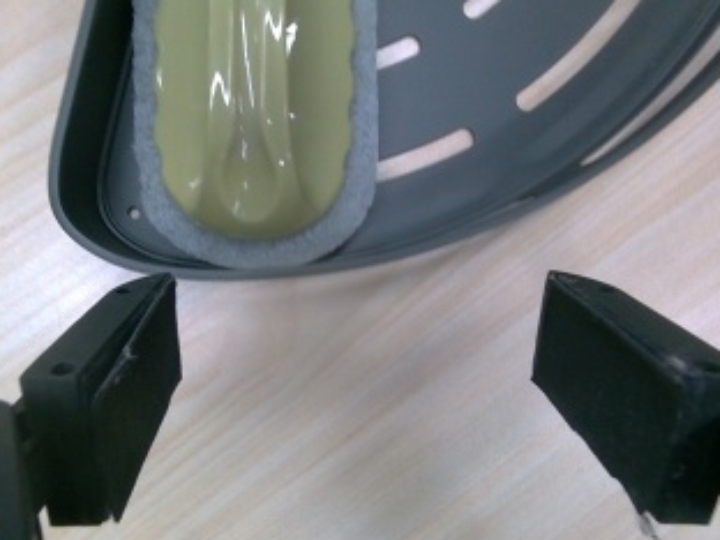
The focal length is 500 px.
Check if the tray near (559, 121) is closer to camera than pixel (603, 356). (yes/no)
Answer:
no
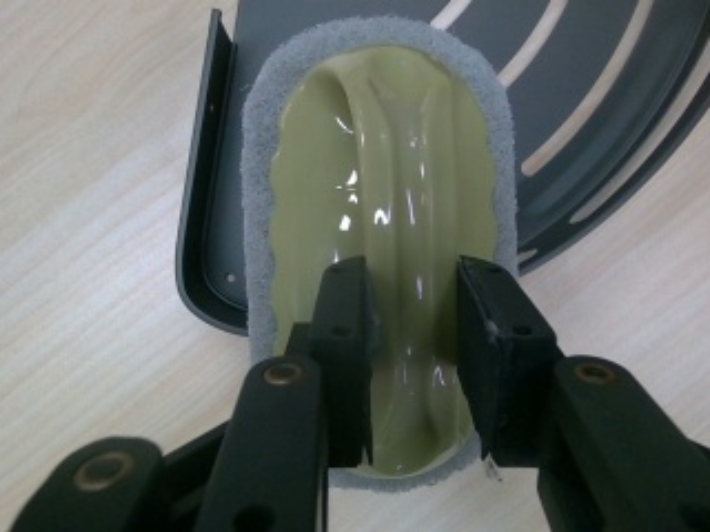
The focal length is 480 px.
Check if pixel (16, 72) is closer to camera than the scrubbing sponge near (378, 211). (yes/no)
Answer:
no
